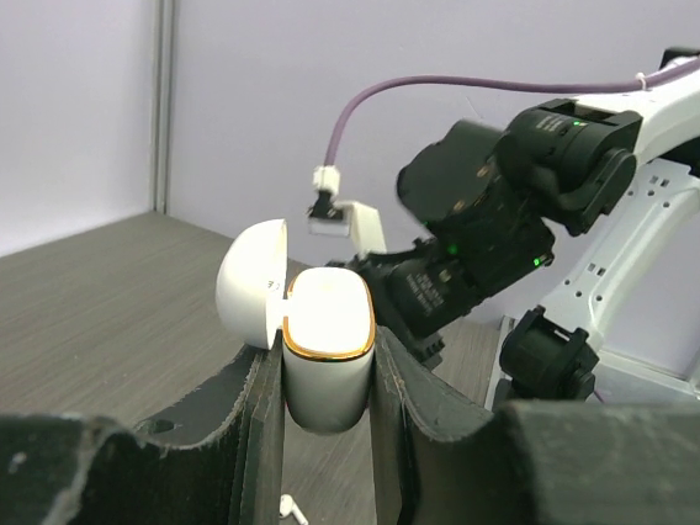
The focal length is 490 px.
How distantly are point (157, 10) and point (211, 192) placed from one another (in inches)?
13.13

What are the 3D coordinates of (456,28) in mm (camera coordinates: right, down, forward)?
(154, -338, 710)

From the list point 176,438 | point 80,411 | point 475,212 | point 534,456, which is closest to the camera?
point 534,456

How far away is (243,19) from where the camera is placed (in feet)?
2.72

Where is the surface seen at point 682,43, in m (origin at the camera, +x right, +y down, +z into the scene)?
(0.417, -0.275, 0.620)

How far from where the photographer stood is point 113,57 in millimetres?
812

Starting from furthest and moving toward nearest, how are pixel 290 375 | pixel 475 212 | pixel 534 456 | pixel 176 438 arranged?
pixel 475 212
pixel 290 375
pixel 176 438
pixel 534 456

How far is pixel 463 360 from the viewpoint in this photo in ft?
2.23

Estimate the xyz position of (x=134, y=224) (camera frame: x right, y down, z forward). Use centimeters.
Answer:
(-40.3, -7.0, 89.6)

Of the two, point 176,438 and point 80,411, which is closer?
point 176,438

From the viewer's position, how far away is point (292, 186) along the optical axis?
0.88m

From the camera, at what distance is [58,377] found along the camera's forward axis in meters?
0.49

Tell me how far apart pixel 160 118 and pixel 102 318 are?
0.48 m

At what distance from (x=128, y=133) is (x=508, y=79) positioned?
0.67 metres

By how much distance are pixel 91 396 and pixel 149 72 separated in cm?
65.2

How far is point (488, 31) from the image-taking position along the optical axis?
695 mm

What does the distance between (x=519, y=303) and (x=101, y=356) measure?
0.62 metres

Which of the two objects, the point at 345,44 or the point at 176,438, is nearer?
the point at 176,438

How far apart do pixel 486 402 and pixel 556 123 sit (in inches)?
15.23

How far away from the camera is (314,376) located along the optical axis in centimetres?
10.9

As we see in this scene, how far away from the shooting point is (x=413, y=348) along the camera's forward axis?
0.33 meters

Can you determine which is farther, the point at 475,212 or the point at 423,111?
the point at 423,111

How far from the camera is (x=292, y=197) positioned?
889mm
